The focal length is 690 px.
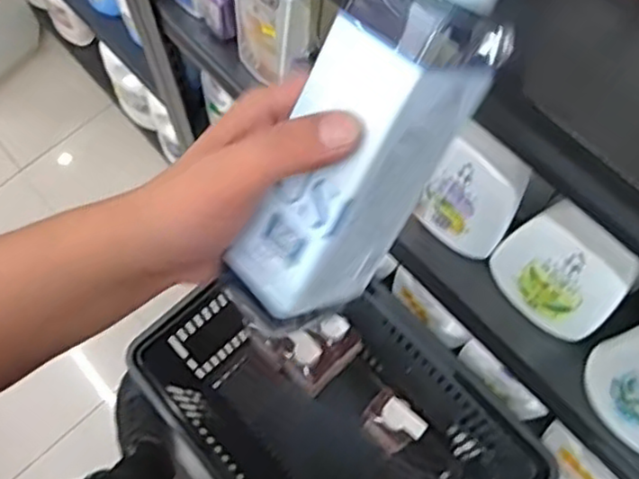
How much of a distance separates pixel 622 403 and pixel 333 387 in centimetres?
57.9

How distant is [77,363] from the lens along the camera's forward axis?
1564 mm

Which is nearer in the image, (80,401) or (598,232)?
(598,232)

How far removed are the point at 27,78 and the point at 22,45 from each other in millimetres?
96

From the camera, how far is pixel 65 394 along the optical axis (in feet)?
5.111

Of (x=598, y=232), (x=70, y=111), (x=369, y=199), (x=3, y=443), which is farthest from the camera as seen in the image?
(x=70, y=111)

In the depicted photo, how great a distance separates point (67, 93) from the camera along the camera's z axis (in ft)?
6.098

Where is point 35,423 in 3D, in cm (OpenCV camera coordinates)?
(-63.3, 40.4, 153.7)

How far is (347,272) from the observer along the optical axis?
341mm

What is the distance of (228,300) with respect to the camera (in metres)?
1.008

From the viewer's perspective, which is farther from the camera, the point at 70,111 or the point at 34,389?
the point at 70,111

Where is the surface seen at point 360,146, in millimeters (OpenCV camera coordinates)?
(16, -38, 281)

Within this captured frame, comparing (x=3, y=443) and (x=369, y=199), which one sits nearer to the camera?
(x=369, y=199)

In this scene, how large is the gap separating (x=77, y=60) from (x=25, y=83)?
7.16 inches

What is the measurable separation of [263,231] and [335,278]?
0.042 m

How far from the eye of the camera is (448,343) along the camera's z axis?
0.988 metres

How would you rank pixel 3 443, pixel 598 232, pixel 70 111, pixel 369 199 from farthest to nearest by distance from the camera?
1. pixel 70 111
2. pixel 3 443
3. pixel 598 232
4. pixel 369 199

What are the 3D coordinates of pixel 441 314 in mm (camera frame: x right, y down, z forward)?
(163, 98, 978)

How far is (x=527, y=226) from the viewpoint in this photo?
0.633 meters

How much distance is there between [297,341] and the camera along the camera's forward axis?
96.5cm

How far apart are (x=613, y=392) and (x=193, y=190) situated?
1.584 feet

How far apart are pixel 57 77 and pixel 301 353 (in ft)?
4.190

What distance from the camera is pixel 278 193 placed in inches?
12.34
